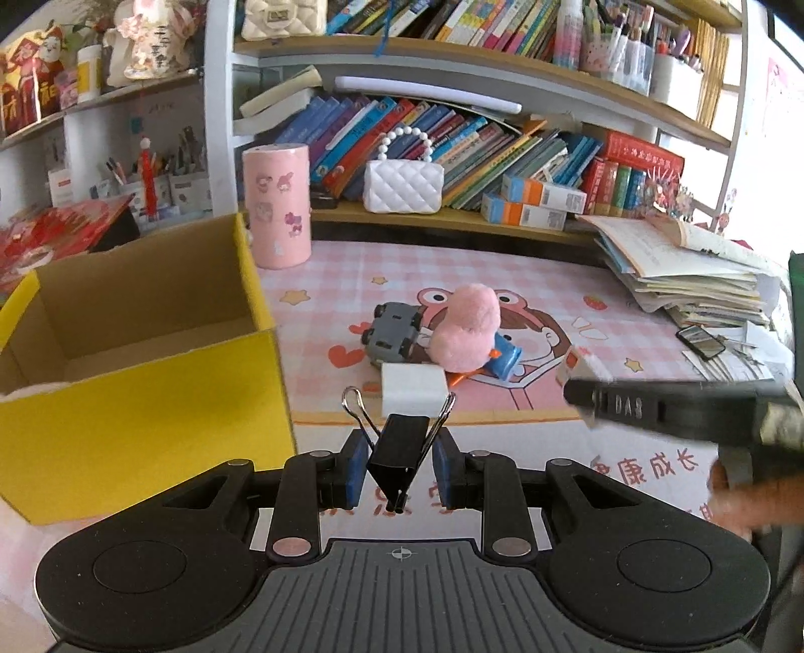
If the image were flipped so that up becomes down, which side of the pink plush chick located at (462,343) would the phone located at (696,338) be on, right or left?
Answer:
Right.
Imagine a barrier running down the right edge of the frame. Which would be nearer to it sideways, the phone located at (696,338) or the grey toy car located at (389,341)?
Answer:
The phone.
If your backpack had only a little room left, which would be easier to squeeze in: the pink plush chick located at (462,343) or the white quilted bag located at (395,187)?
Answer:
The pink plush chick.
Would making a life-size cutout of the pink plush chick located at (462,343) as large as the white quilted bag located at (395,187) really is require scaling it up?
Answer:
Yes.
